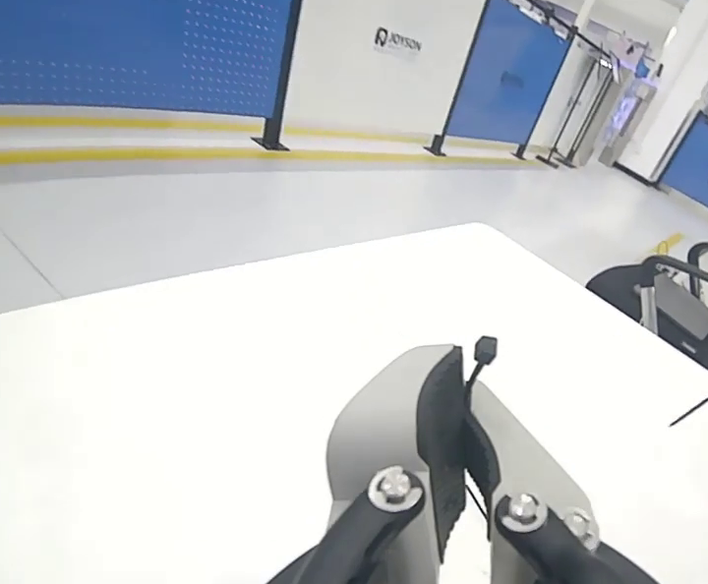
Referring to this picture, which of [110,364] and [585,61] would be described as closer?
[110,364]

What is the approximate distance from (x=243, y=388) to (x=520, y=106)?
153.10 inches

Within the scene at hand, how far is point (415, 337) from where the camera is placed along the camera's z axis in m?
0.481

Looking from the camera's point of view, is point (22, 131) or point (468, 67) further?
point (468, 67)

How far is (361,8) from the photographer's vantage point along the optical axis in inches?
98.13

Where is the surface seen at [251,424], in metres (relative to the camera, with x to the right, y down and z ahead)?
(-0.071, 0.091, 0.333)

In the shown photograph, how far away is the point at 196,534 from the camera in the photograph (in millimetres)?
256

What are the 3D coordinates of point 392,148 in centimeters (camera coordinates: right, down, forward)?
(25.5, -89.2, 316.8)

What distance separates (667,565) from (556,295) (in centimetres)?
44.9

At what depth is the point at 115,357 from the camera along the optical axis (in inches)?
14.10

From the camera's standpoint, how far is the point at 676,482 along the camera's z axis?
0.370 metres

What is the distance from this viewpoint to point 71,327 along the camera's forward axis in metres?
0.373

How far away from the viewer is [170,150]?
221.3 centimetres

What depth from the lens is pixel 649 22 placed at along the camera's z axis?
409.4 centimetres

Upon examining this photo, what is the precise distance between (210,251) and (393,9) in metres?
1.707

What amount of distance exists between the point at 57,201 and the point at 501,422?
6.228 feet

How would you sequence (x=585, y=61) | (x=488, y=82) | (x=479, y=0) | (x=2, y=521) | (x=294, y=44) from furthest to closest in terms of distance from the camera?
(x=585, y=61)
(x=488, y=82)
(x=479, y=0)
(x=294, y=44)
(x=2, y=521)
